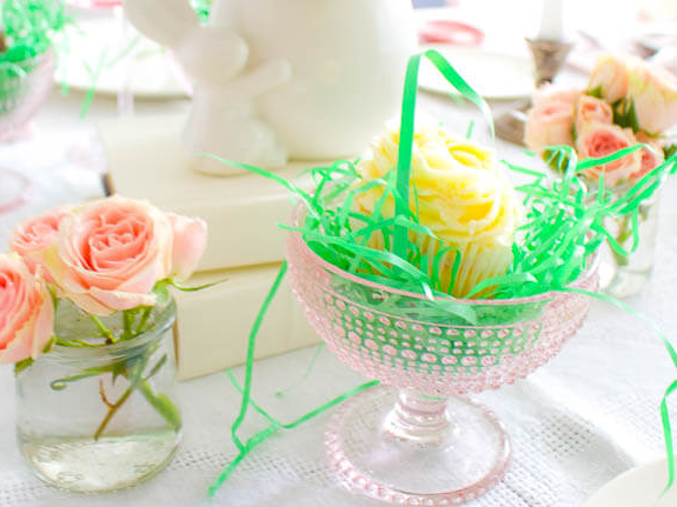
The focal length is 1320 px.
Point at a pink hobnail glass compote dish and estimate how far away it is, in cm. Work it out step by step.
Location: (426, 377)
Edge pixels: (309, 320), (528, 374)
Size in pixels = √((528 − 309)² + (374 − 320)²) = 226 px
Physical size ≈ 9.2 cm
Depth = focal length × physical size / size in pixels = 1320 × 9.2 / 226 = 53.7 cm
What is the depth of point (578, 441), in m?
0.60
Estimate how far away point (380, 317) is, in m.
0.52
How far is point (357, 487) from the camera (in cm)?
56.3
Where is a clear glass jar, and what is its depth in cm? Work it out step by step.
Location: (101, 402)
Edge pixels: (59, 487), (170, 301)
Size in pixels = √((170 − 59)² + (487 − 301)²) = 217 px
Physical size ≈ 9.1 cm
Depth = focal length × physical size / size in pixels = 1320 × 9.1 / 217 = 55.4 cm
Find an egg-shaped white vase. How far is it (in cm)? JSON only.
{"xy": [318, 52], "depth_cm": 68.5}
